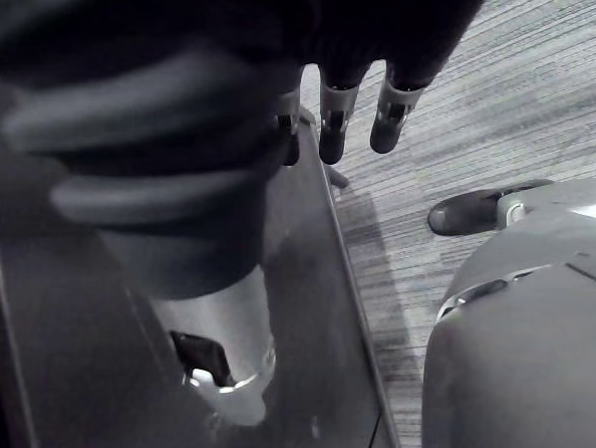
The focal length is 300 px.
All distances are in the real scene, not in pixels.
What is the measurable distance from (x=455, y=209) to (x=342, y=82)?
53.9 centimetres

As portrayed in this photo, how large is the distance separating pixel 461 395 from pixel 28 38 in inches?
5.68

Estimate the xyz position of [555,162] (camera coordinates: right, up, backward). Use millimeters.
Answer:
(436, 104, -530)

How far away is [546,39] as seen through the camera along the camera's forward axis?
539 millimetres

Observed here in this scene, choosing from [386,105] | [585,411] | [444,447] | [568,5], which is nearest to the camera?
[585,411]

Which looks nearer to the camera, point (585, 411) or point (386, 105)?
point (585, 411)

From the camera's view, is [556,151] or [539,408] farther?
[556,151]

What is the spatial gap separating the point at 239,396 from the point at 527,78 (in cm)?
69.7

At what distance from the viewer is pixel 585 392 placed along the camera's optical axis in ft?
0.258

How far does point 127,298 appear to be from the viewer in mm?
153

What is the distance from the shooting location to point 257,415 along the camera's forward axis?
0.109m

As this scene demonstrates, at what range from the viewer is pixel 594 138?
0.507 meters

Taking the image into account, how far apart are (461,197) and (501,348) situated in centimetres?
52.2

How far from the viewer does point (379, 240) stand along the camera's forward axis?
2.121 feet

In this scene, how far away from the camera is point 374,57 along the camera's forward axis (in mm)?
75

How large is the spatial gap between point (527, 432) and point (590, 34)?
27.90 inches

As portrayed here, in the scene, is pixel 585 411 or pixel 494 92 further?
pixel 494 92

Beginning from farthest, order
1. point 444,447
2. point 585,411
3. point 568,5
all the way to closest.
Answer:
point 568,5
point 444,447
point 585,411

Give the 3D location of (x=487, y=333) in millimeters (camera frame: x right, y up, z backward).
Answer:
(73, -43, -119)

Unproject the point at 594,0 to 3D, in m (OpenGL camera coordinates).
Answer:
(0.496, 0.374, -0.510)

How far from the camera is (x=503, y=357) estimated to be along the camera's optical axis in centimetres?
10.4

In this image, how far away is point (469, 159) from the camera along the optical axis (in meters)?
0.586

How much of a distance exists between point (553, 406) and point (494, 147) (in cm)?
59.8
